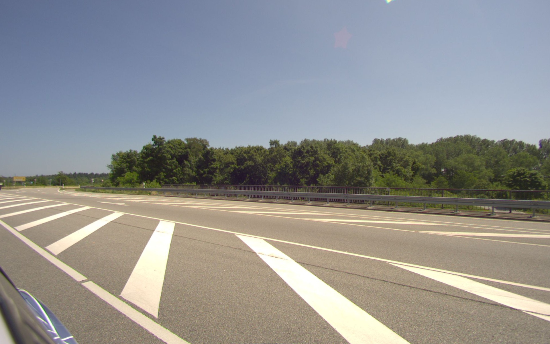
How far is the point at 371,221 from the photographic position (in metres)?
10.3

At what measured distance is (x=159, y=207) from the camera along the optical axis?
16.1m

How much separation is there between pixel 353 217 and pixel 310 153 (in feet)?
112

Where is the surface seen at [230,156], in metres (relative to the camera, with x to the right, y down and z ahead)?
(-8.27, -2.92, 58.55)

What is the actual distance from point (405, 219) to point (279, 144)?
51916 mm

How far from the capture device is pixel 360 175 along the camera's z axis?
38476mm

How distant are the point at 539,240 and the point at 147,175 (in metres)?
46.0

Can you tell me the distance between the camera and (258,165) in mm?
53044

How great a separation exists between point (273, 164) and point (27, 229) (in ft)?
146

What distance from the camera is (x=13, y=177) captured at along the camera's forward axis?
6479cm

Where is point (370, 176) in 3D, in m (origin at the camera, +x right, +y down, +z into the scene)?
(13.75, 0.66, 39.23)

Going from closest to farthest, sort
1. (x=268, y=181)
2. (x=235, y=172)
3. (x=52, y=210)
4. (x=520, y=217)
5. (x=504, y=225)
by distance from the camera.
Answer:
(x=504, y=225)
(x=520, y=217)
(x=52, y=210)
(x=268, y=181)
(x=235, y=172)

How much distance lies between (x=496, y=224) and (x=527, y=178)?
88135mm

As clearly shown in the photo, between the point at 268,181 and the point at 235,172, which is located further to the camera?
the point at 235,172

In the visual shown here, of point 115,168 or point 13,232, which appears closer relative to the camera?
point 13,232

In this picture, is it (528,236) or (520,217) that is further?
(520,217)

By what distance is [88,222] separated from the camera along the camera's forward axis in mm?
9597

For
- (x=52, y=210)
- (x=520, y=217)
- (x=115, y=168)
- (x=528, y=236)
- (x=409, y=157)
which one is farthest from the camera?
(x=409, y=157)

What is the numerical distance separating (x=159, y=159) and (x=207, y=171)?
11756 millimetres

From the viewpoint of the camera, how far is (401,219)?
10.9 metres

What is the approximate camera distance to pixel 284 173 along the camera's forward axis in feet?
145

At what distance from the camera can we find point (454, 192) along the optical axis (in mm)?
13951

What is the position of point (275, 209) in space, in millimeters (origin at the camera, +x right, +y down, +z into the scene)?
(226, 1956, 15063)
